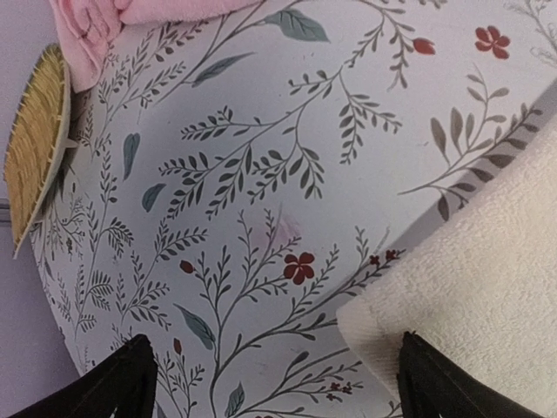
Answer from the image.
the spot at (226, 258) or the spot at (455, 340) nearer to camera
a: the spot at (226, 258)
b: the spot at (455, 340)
b
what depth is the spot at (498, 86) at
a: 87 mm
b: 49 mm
a
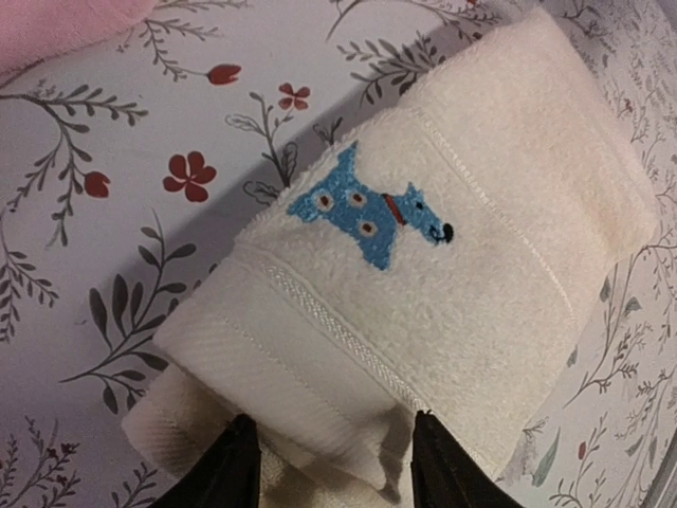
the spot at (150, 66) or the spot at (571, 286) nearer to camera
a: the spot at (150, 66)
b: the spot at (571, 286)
a
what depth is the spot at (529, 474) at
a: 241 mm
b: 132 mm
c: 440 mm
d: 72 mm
b
